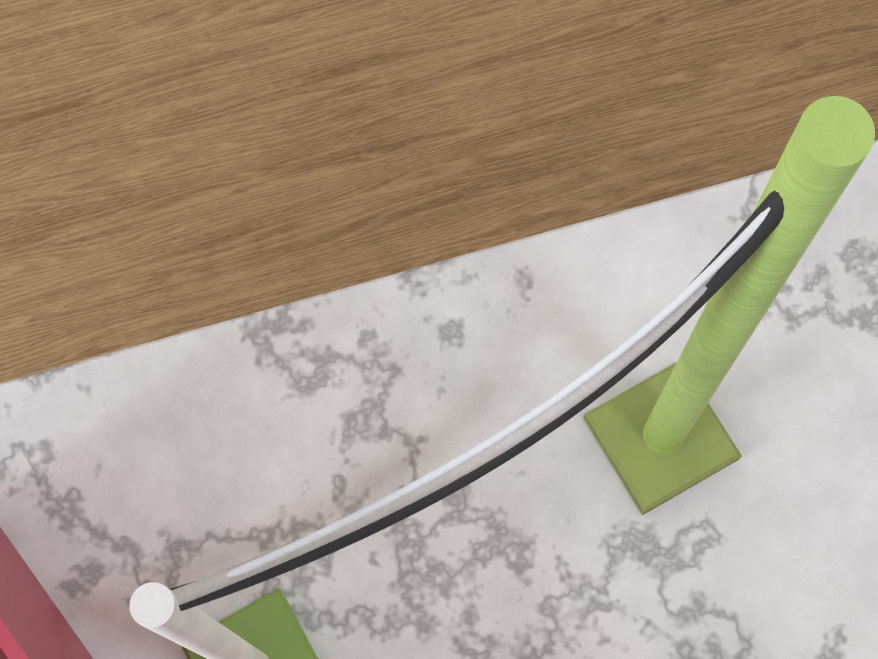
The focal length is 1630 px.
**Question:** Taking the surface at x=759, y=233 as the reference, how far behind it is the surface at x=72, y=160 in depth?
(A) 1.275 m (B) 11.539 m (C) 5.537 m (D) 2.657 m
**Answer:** A

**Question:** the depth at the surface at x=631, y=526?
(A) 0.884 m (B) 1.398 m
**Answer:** A

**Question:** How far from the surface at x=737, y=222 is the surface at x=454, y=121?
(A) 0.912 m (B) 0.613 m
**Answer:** A

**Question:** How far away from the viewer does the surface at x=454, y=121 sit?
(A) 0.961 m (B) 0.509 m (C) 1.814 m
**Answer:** C

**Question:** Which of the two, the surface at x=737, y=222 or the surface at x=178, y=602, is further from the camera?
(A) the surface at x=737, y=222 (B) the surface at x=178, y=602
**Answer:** A

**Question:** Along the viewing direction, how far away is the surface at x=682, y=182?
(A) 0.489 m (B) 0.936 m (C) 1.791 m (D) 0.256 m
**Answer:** C

